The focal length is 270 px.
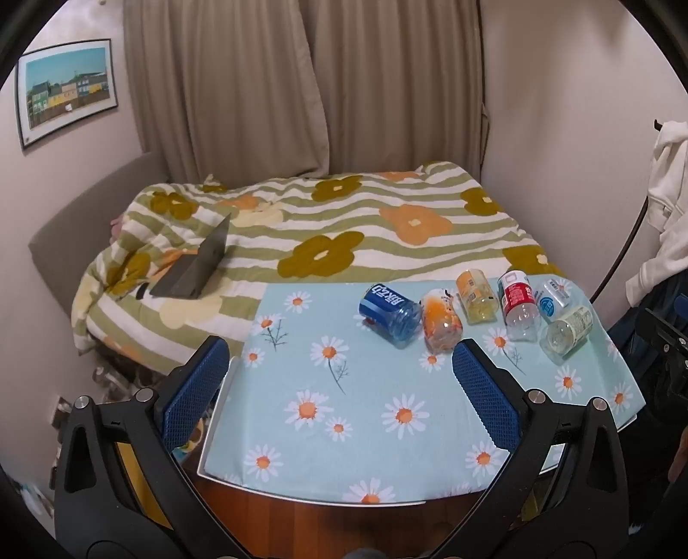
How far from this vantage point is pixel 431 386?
33.6 cm

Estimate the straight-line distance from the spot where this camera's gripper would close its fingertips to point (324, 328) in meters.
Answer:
0.32

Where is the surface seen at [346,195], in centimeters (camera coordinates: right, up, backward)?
(2.2, 31.6, -120.5)

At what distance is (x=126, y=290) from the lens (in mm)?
810

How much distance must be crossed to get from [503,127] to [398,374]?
136.7 cm

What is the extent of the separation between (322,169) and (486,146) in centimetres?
99.5

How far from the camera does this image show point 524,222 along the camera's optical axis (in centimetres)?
104.9

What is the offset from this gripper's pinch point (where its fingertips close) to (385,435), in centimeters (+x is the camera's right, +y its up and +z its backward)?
(5.6, -18.8, -15.7)

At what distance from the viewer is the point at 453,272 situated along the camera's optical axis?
67.2cm

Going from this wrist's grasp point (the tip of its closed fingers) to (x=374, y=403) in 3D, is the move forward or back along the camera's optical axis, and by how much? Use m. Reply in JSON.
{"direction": "forward", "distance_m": 0.196}

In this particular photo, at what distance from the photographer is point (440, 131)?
1443 millimetres

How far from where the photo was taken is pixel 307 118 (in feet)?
4.12

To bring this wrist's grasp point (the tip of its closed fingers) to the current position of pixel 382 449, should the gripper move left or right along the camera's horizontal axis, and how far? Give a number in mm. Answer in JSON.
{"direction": "right", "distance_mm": 51}

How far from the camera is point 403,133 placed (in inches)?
56.37

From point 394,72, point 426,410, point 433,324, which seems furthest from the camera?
point 394,72

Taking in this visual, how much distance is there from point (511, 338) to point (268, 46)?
157.1 centimetres

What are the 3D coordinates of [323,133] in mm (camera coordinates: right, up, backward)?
(-101, 689, -1291)

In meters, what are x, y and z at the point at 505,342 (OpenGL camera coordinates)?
(0.276, -0.134, -0.372)

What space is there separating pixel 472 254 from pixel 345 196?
67.3cm

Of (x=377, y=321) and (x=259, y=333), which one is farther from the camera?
(x=259, y=333)

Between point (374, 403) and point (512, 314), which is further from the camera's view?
point (512, 314)

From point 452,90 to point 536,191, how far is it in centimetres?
79.4

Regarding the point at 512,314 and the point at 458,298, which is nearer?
the point at 512,314

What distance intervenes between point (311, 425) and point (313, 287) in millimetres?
274

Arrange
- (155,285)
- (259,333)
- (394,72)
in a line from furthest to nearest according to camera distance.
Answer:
(394,72)
(155,285)
(259,333)

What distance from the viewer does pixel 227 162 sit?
4.952 ft

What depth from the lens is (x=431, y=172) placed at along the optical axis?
138.3 cm
